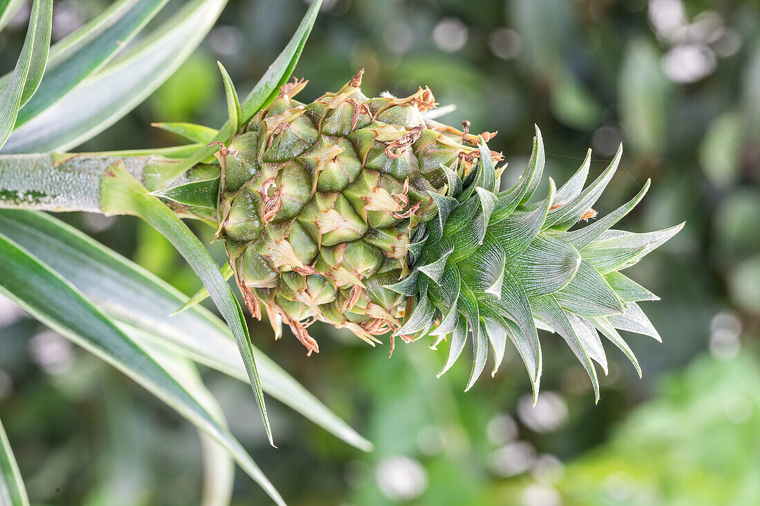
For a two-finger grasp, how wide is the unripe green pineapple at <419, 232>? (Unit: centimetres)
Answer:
9.5 centimetres
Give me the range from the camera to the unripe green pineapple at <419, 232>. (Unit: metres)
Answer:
0.362 metres
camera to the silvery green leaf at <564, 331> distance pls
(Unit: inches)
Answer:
13.8 inches
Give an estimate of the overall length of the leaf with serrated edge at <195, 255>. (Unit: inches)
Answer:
5.0 inches
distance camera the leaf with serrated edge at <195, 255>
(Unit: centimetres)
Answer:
32.1 centimetres
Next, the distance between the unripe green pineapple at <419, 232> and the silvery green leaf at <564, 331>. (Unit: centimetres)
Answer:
7.6 centimetres
